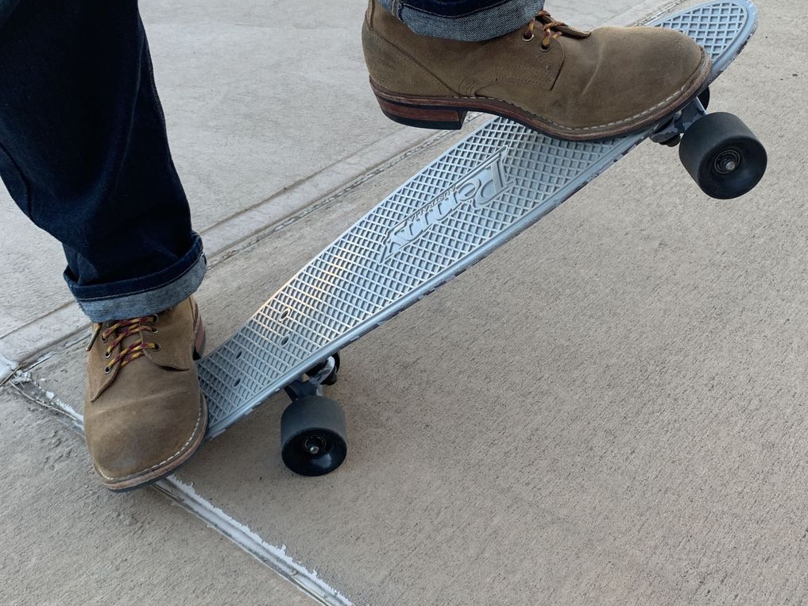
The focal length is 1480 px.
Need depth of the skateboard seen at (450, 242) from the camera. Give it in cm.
128.5 centimeters
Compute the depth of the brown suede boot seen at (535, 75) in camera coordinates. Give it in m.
1.252 meters
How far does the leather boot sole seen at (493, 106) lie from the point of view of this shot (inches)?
50.0 inches
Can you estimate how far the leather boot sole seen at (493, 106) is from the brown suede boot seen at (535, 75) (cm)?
4.7 centimeters
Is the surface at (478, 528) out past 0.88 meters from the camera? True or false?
true
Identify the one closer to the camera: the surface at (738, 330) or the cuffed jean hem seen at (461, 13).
the cuffed jean hem seen at (461, 13)
